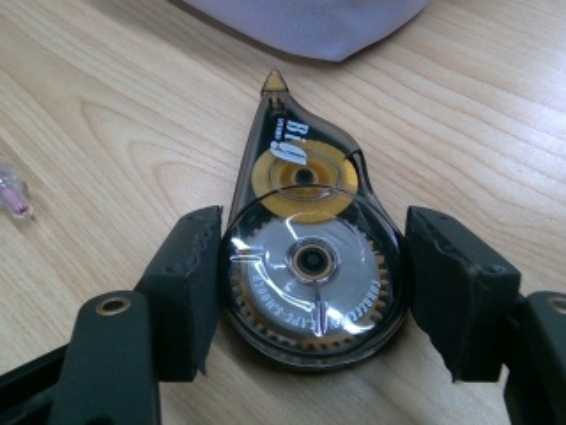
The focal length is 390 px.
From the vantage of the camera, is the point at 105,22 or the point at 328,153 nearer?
the point at 328,153

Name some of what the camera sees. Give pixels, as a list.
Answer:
- clear correction tape dispenser (310, 257)

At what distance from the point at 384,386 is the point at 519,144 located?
0.100 metres

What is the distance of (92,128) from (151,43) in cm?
5.2

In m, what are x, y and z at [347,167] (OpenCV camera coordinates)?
(0.016, -0.011, 0.098)

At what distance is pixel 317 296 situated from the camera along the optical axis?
81 mm

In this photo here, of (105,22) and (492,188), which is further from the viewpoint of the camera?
(105,22)

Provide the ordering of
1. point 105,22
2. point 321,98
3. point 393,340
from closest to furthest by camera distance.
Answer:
point 393,340, point 321,98, point 105,22

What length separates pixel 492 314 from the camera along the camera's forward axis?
0.065 metres

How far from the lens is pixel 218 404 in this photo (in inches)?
3.70

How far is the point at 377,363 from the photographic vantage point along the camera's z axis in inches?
3.88

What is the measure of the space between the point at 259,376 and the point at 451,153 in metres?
0.098

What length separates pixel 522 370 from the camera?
0.204ft

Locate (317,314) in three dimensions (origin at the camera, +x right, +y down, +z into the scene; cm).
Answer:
(0.7, 2.1, 8.0)

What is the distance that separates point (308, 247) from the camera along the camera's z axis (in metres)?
0.085

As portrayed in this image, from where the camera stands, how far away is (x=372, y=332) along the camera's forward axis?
0.080m

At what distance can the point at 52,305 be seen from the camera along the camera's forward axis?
10.7 cm

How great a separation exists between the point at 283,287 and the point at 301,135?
4.2 centimetres
